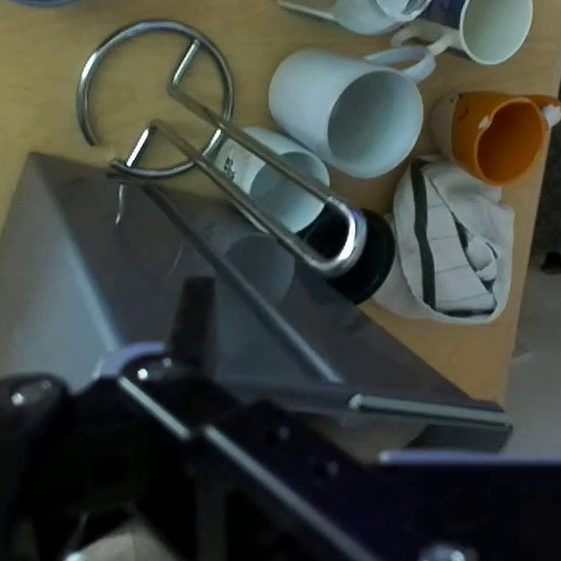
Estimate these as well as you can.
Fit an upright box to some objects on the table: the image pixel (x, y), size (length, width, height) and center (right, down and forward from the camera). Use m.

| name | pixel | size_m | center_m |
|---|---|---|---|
| white mug | [363, 117] | [0.124, 0.099, 0.123] | [0.058, -0.163, 0.577] |

